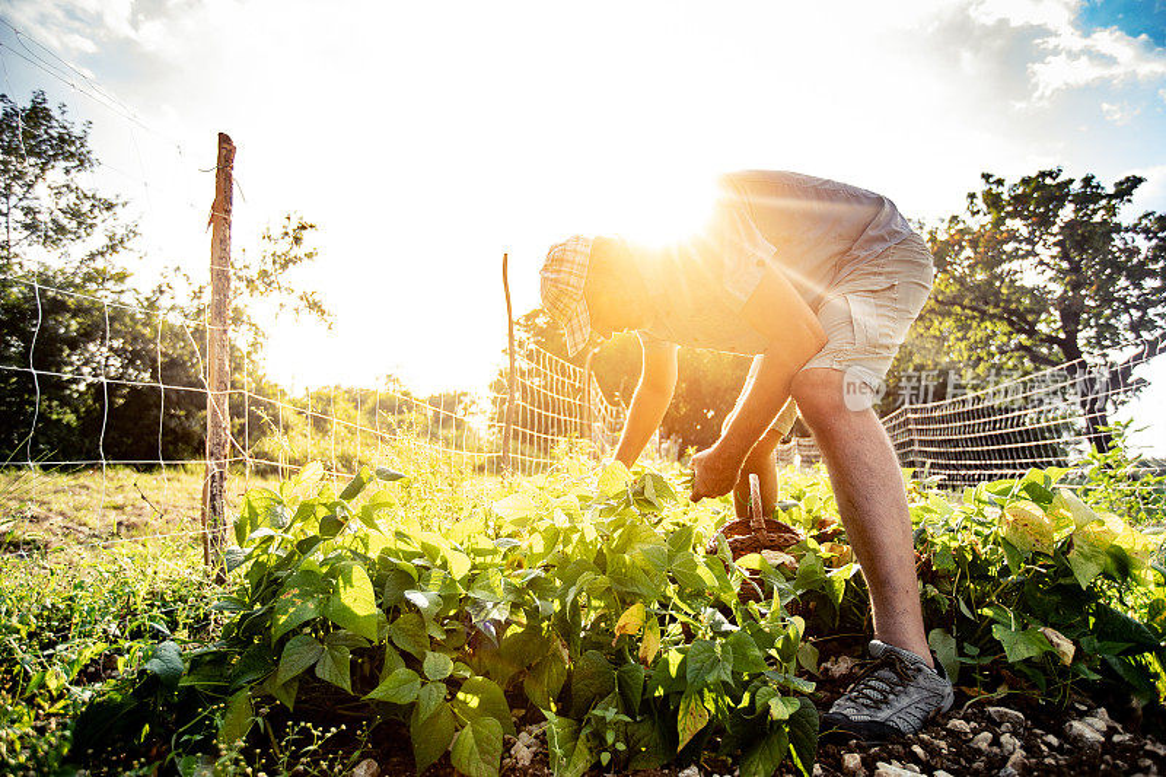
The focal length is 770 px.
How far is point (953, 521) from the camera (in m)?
1.434
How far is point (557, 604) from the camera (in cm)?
105.8
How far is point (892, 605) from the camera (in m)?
1.205
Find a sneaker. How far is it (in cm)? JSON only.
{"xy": [891, 696], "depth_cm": 110.7}
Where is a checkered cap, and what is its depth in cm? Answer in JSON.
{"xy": [567, 289], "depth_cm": 163.1}
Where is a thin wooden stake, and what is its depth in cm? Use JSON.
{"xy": [220, 365], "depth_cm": 218.7}
